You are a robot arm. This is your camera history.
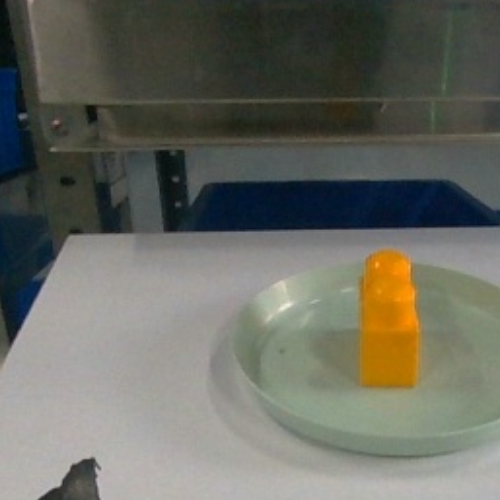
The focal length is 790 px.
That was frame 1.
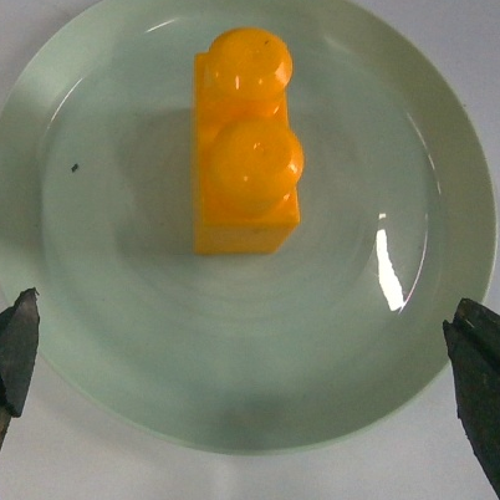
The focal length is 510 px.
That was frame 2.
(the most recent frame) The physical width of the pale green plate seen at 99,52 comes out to 0.185 m.
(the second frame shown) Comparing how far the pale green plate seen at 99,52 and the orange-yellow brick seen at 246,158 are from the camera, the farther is the pale green plate.
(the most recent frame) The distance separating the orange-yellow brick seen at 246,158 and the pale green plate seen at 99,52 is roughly 0.103 m.
